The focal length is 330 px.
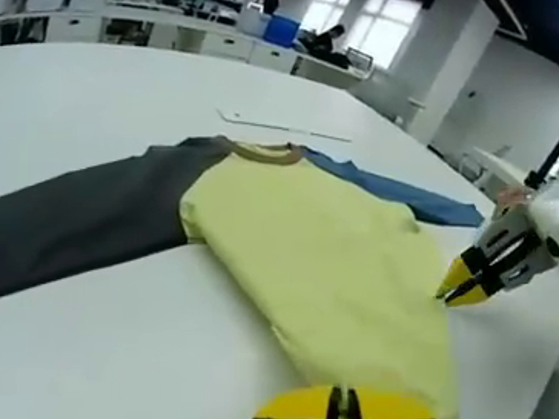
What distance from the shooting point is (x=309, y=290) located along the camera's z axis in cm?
24.7

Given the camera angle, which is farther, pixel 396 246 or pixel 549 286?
pixel 549 286

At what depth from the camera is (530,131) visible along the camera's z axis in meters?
3.470

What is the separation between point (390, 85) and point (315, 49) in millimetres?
798

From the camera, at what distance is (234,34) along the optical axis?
2.194 meters

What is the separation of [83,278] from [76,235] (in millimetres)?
40

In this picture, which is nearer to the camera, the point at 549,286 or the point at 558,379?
the point at 558,379

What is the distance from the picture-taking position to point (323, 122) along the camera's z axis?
72.0cm

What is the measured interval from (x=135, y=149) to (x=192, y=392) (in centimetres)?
29.5

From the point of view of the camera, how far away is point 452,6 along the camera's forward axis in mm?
3313

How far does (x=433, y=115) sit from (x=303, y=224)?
447.9 cm

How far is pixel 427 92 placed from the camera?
3759 millimetres

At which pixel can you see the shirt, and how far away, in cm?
[295,252], 28.4 cm

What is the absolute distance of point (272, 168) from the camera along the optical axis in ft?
1.386

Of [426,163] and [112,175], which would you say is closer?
[112,175]

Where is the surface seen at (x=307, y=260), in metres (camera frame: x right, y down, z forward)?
(0.025, 0.044, 0.281)

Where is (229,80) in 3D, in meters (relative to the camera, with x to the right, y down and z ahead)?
(-0.135, -0.326, 0.771)

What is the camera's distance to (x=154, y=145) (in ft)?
1.266
